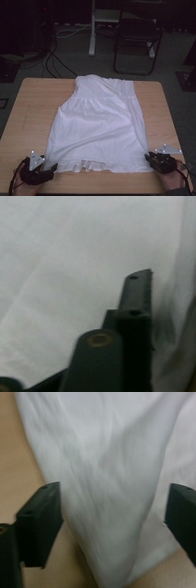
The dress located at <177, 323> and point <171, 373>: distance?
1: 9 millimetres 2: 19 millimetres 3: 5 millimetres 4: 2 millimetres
2
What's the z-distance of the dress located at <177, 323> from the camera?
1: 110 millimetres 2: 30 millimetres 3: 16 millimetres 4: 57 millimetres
1
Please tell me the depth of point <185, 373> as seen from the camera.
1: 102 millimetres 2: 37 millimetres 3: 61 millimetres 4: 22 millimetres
1
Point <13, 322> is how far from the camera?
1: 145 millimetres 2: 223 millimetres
1
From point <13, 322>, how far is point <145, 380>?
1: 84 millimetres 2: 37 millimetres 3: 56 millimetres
1
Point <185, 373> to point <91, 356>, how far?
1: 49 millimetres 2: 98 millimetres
1
